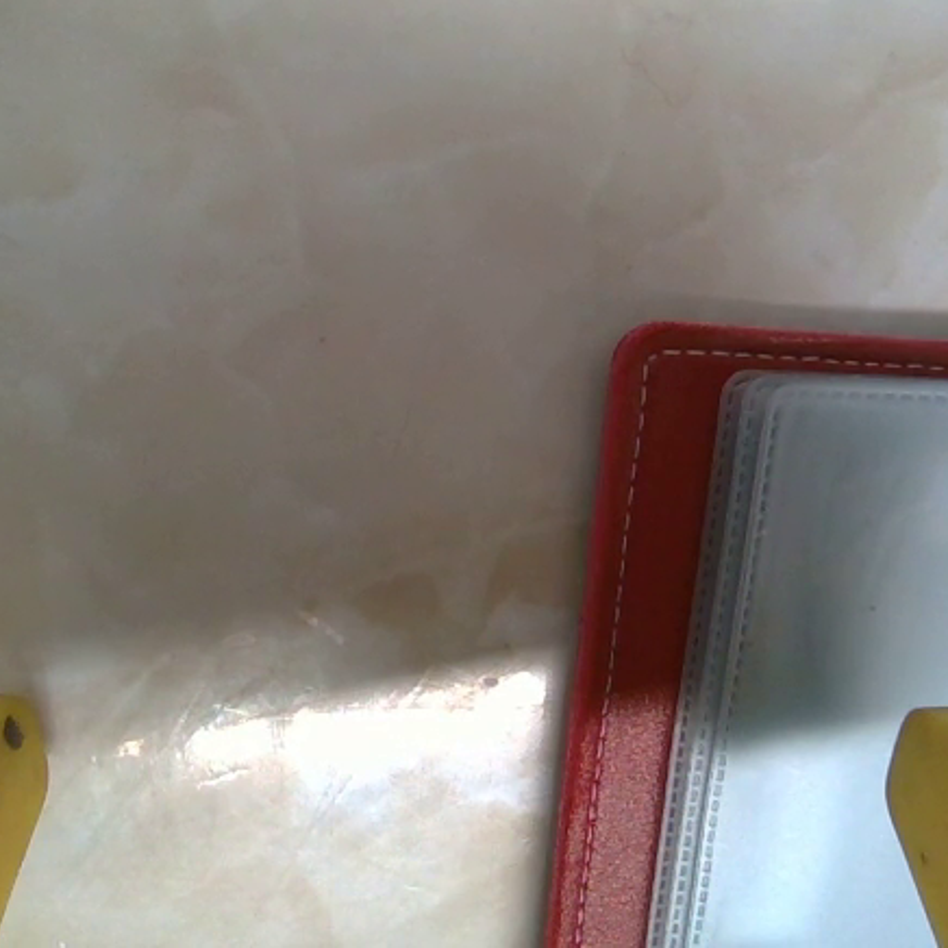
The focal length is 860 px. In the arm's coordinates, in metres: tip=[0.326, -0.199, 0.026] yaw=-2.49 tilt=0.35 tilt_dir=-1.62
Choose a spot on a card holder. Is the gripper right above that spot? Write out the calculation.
Card holder: at (920, 540)
Spot straight below the gripper: (442, 689)
Gap right in the image ≈ 0.056 m
Gap up in the image ≈ 0.020 m
Image right, in the arm's axes = (cos(yaw), sin(yaw)) = (cos(-2.49), sin(-2.49)) = (-0.795, -0.606)
Image up, in the arm's axes = (-sin(yaw), cos(yaw)) = (0.606, -0.795)
Move = gap right × image right + gap up × image up = 0.056 × (-0.795, -0.606) + 0.020 × (0.606, -0.795) = (-0.032, -0.050) m
Target = tip + move = (0.326, -0.199) + (-0.032, -0.050) = (0.294, -0.249) m
Distance to move = √((-0.032)² + (-0.050)²) = 0.059 m
Lined up (within 0.02 m)? 0.059 ≥ 0.02, so no
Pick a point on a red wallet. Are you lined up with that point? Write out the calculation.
Red wallet: at (670, 372)
Spot straight below the gripper: (442, 689)
Gap right in the image ≈ 0.024 m
Gap up in the image ≈ 0.040 m
Image right, in the arm's axes = (cos(yaw), sin(yaw)) = (cos(-2.49), sin(-2.49)) = (-0.795, -0.606)
Image up, in the arm's axes = (-sin(yaw), cos(yaw)) = (0.606, -0.795)
Move = gap right × image right + gap up × image up = 0.024 × (-0.795, -0.606) + 0.040 × (0.606, -0.795) = (0.005, -0.046) m
Target = tip + move = (0.326, -0.199) + (0.005, -0.046) = (0.331, -0.245) m
Distance to move = √(0.005² + (-0.046)²) = 0.046 m
Lined up (within 0.02 m)? 0.046 ≥ 0.02, so no
